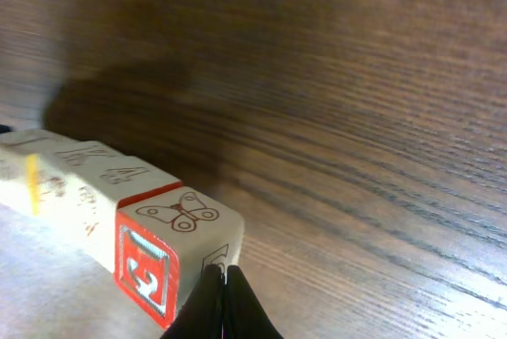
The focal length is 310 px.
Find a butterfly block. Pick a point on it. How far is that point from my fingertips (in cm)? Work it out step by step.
Where the fingertips would meet: at (219, 279), depth ≈ 9.5 cm
Butterfly block: at (179, 230), depth ≈ 9.2 cm
Ahead = object depth − fingertip depth = 9.2 − 9.5 = -0.3 cm
Right of the fingertips ≈ -1.2 cm
Down from the fingertips ≈ -1.6 cm
Total distance = √(ahead² + right² + down²) = √((-0.3)² + (-1.2)² + (-1.6)²) = 2.0 cm
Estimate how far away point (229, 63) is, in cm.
11.8
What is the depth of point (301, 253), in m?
0.128
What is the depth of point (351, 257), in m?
0.120
